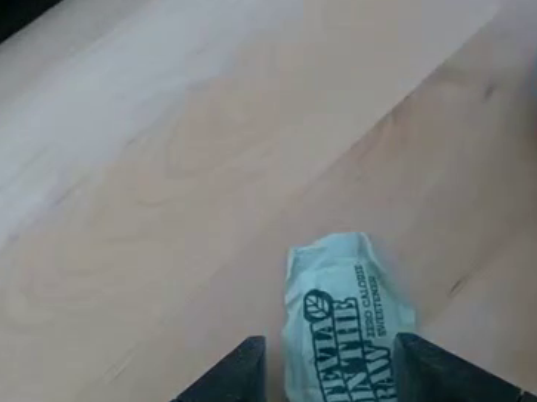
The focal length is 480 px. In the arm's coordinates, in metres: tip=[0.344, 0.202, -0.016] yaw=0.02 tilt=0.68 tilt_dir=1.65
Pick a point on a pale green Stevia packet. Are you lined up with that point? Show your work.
Pale green Stevia packet: pixel (346, 312)
Spot straight below the gripper: (328, 350)
Gap right in the picture ≈ 0.004 m
Gap up in the picture ≈ 0.006 m
Picture right, in the arm's axes = (cos(yaw), sin(yaw)) = (cos(0.02), sin(0.02)) = (1.000, 0.020)
Picture up, in the arm's axes = (-sin(yaw), cos(yaw)) = (-0.020, 1.000)
Move = gap right × picture right + gap up × picture up = 0.004 × (1.000, 0.020) + 0.006 × (-0.020, 1.000) = (0.004, 0.006) m
New position = tip + move = (0.344, 0.202) + (0.004, 0.006) = (0.348, 0.208) m
Distance to move = √(0.004² + 0.006²) = 0.007 m
Lined up (within 0.02 m)? 0.007 < 0.02, so yes
